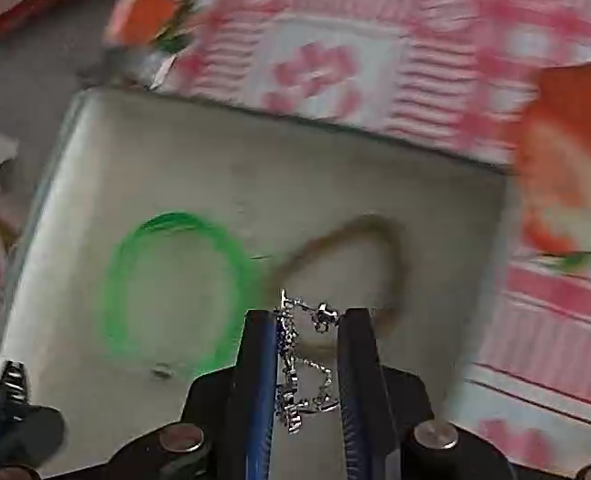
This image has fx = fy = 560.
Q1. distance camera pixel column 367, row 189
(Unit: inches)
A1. 8.5 inches

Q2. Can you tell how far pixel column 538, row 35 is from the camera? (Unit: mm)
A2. 201 millimetres

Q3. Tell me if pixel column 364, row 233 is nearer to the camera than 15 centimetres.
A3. no

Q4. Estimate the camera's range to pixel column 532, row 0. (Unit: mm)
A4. 203 millimetres

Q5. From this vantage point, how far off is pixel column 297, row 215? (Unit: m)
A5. 0.226 metres

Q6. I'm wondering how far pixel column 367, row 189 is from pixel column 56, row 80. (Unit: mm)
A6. 1139 millimetres

